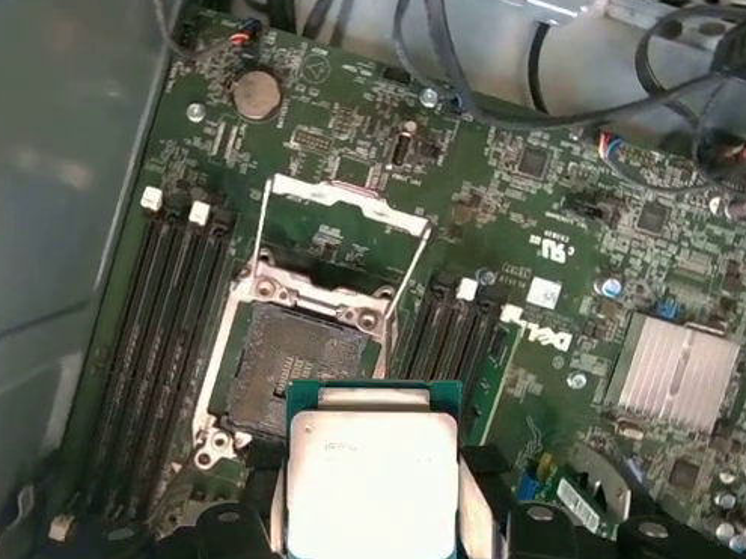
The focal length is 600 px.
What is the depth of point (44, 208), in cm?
19.5
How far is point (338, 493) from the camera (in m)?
0.146
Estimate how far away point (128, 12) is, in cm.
21.2
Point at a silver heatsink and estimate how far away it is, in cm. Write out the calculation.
Pixel: (675, 369)
Endpoints: (621, 357), (724, 391)
Size in pixels = √((724 - 621)² + (391 - 357)²) = 108 px
Real size ≈ 4.6 cm
Distance = focal length × real size / size in pixels = 600 × 4.6 / 108 = 25.6 cm
